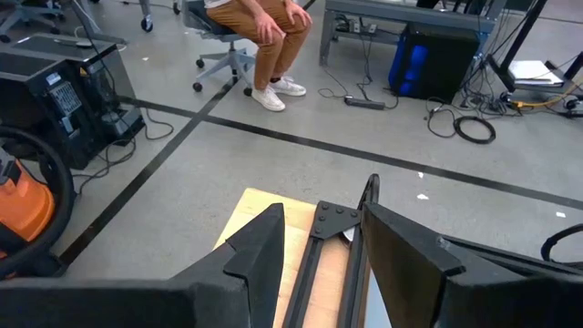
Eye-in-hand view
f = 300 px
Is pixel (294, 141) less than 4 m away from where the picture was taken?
yes

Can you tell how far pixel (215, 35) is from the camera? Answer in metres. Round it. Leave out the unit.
1.9

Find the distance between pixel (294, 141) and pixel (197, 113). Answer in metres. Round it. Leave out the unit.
0.7

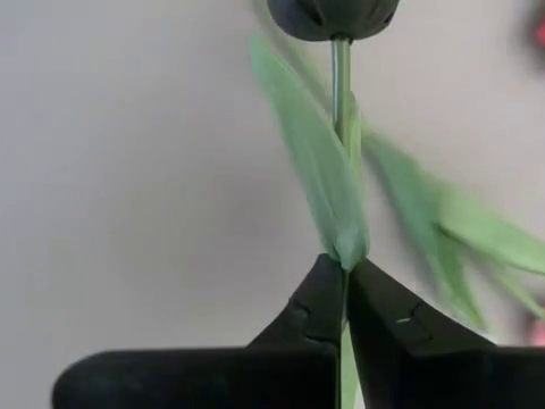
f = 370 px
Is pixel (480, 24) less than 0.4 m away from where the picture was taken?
yes

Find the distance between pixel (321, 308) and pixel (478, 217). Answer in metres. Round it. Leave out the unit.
0.1

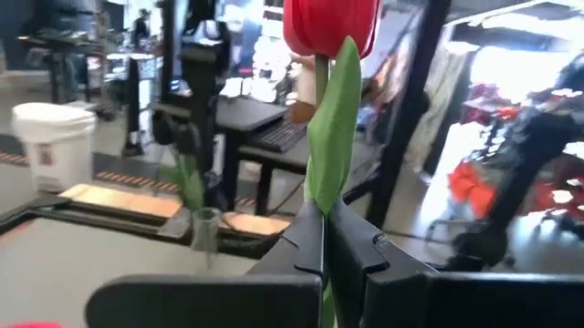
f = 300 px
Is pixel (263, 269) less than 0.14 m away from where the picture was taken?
yes

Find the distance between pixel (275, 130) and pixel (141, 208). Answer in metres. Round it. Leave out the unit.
0.7

